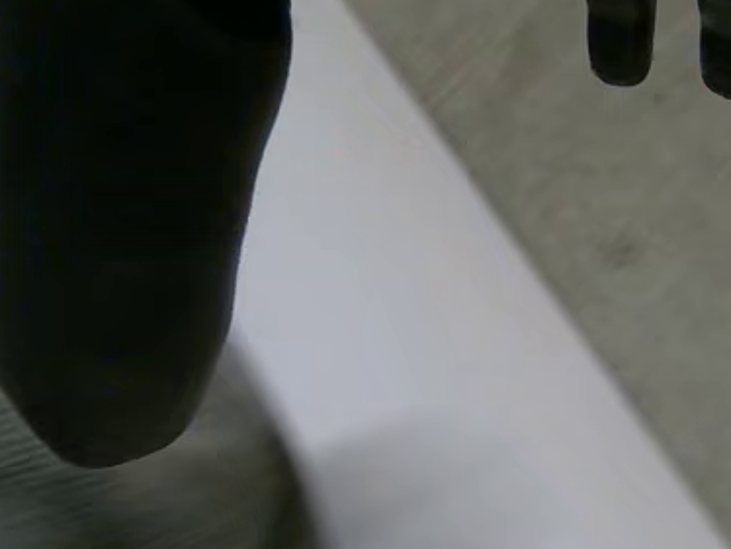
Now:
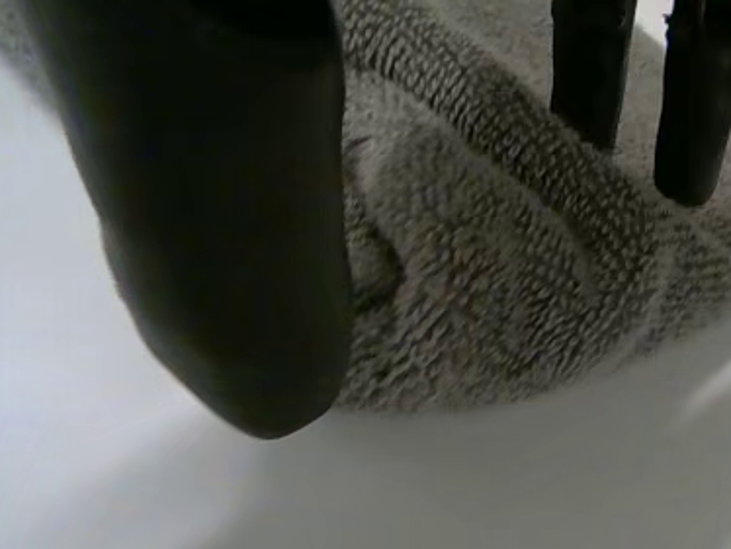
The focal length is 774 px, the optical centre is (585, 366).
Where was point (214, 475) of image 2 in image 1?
out of view
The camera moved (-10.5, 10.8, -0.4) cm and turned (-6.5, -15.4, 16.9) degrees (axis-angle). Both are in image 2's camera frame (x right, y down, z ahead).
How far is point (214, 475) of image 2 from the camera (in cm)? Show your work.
In image 1: out of view, so can't triangulate
Depth by eye ≈ 18.1 cm
